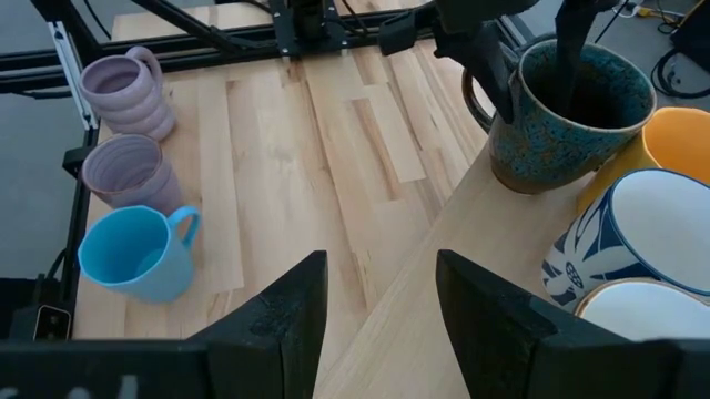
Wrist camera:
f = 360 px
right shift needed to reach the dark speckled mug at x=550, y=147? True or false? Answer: true
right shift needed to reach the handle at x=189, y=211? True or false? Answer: false
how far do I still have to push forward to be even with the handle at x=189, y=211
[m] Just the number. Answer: 0.272
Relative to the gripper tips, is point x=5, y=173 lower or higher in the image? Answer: higher
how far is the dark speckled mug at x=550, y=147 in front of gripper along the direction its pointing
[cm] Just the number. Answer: 17.6
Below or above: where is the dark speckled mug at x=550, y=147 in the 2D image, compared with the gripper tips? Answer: above
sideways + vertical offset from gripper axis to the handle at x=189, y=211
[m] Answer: left 0.192, down 0.094
